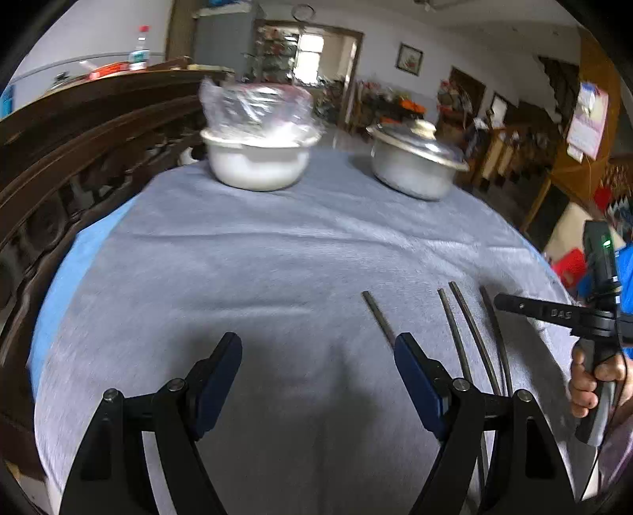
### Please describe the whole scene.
A wide-angle view looks across a cloth-covered table in a home, with a bowl, a pot and several thin sticks on it. Black gripper jaws reach in from the bottom, and a person's hand holds a black device on the right. Behind the table are a carved wooden seat back, a doorway and a cluttered room with stairs.

### Please report the distance between the lens and the spot at pixel (393, 260).
Roughly 27.2 centimeters.

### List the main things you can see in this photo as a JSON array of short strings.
["table with a grey cloth", "white bowl with clear plastic on top", "metal pot with a glass lid", "thin metal rods or chopsticks", "black gripper jaws", "hand holding a black handheld device", "carved dark wooden chair or bench back", "clear bottle", "framed picture on the wall", "doorway", "staircase"]

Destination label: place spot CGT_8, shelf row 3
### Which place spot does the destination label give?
The label gives place spot CGT_8.

### The spot at pixel (367, 350) or the grey tablecloth seen at (237, 258), which one's closer?
The spot at pixel (367, 350) is closest.

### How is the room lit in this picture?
Soft daylight lights the room, with a bright window showing through the doorway at the back.

### How far away from the viewer does the lidded metal pot seen at (415, 166) sit?
Somewhere near 37.6 centimeters.

